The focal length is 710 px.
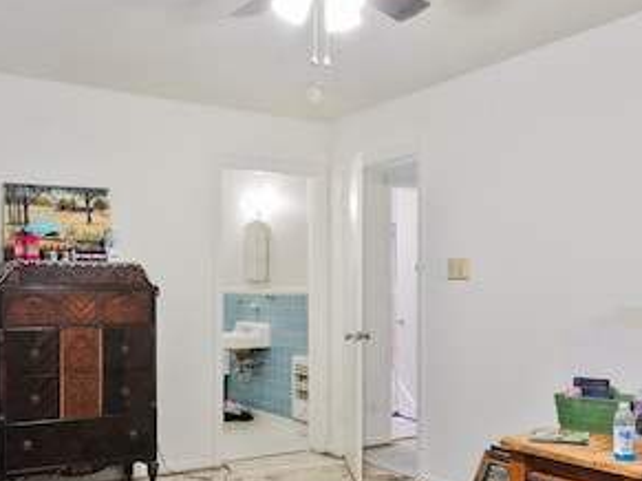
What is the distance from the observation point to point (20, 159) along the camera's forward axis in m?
4.29

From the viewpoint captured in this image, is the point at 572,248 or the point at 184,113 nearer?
the point at 572,248

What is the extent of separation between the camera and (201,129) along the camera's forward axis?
194 inches

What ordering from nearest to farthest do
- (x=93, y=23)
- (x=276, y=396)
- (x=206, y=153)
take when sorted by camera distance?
(x=93, y=23), (x=206, y=153), (x=276, y=396)

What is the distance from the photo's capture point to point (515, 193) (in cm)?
392

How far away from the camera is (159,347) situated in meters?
4.67

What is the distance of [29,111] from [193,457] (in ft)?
8.07

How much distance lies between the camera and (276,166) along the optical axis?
206 inches

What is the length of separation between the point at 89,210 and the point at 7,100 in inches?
30.9

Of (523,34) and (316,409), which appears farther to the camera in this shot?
(316,409)

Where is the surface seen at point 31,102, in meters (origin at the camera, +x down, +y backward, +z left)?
(-0.82, -4.35, 1.75)

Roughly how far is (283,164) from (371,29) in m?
1.87

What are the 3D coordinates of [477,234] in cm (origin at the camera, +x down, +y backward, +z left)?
(-2, -413, -90)

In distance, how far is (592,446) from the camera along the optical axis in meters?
2.90

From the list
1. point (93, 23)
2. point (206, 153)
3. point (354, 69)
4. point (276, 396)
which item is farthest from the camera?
point (276, 396)

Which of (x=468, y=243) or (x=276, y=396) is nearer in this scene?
(x=468, y=243)

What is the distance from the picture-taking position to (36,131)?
14.3 ft

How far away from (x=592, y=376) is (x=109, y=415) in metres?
2.61

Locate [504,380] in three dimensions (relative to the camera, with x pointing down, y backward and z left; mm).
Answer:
(783, -3895, -1013)

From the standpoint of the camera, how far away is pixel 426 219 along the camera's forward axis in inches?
176

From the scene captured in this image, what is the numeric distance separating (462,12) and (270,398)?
449 cm

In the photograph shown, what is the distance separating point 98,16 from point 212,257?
6.38 ft

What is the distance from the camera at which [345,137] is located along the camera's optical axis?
5.34m
